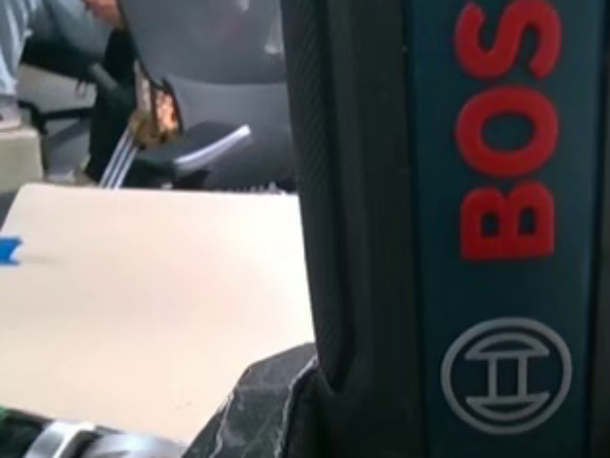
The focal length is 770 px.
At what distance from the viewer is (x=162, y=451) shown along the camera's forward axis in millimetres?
250

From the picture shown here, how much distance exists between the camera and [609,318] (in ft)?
0.208

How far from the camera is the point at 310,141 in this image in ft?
0.222

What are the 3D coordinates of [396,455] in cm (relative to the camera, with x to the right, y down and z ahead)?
(0.8, 2.1, 7.0)

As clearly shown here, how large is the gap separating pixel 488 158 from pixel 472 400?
0.070 feet

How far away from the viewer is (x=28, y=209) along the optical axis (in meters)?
0.637

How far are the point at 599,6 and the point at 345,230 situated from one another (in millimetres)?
27

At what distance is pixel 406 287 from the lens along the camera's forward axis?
0.212 feet

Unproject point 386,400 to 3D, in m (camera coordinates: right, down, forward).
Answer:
(0.007, 0.016, 0.068)

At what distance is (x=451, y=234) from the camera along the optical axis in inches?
2.46

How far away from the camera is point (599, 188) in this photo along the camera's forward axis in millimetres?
61

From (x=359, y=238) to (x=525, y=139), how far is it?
16 mm

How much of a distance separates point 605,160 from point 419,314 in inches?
0.79

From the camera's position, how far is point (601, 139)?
0.196ft

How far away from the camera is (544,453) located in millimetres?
67

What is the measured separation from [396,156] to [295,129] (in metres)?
0.012

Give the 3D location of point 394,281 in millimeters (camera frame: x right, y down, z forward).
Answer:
(8, 5, 65)

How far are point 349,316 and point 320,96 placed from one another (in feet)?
0.064
